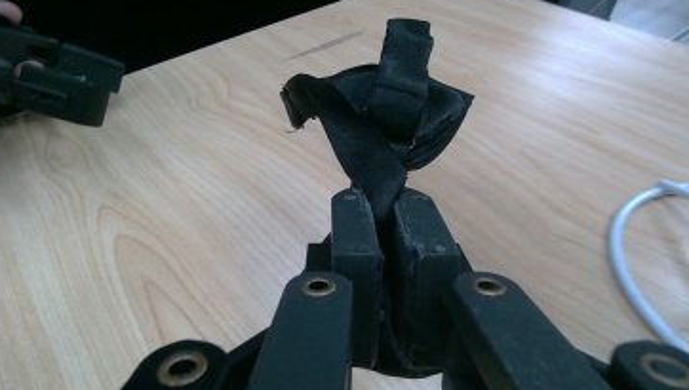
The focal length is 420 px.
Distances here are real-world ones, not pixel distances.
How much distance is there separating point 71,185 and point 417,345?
0.253 meters

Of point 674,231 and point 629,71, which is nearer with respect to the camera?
point 674,231

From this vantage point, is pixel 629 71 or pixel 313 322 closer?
pixel 313 322

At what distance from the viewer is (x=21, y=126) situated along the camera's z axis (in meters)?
0.301

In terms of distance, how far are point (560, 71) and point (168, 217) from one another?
31.8 centimetres

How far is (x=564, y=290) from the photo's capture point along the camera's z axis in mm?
194

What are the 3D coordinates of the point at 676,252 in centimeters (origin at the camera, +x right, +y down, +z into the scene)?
(16.9, 2.9, 20.8)

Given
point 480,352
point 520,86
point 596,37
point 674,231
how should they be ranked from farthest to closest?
point 596,37 → point 520,86 → point 674,231 → point 480,352

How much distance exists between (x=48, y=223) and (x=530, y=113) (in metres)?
0.317

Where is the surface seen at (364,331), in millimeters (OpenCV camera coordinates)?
(4, 26, 79)

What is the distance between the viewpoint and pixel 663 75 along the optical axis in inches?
13.05

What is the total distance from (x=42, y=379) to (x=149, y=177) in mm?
124

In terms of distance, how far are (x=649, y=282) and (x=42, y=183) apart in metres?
0.343

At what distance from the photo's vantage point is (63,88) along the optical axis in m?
0.214

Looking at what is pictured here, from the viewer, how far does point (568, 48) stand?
0.368 m

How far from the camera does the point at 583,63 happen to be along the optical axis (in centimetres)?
34.7

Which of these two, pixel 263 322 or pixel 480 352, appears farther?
pixel 263 322

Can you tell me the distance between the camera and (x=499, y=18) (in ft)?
1.371

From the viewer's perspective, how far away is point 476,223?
0.737 feet

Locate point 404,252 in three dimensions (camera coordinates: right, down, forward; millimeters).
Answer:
(12, 11, 81)

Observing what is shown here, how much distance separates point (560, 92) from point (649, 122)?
0.063m

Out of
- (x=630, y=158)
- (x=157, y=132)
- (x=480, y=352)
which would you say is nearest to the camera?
(x=480, y=352)

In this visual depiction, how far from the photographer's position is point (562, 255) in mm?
208
